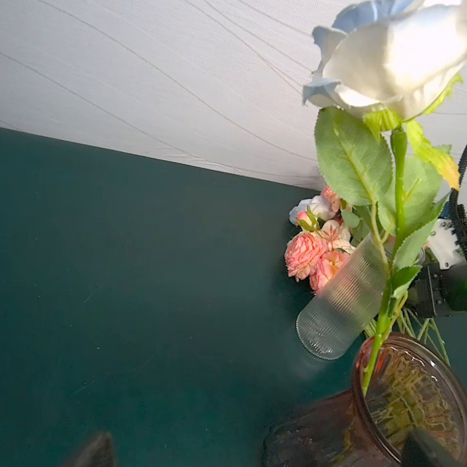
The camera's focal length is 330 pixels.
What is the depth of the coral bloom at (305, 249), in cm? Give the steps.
Actual size ≈ 7.4 cm
Endpoints: (288, 275), (316, 234)
Size in pixels = √((316 - 288)² + (275 - 234)²) = 50 px
Distance from the camera = focal length × actual size / size in pixels = 330 × 7.4 / 50 = 48.8 cm
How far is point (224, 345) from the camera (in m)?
0.446
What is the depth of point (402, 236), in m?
0.191
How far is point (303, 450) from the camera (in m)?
0.309
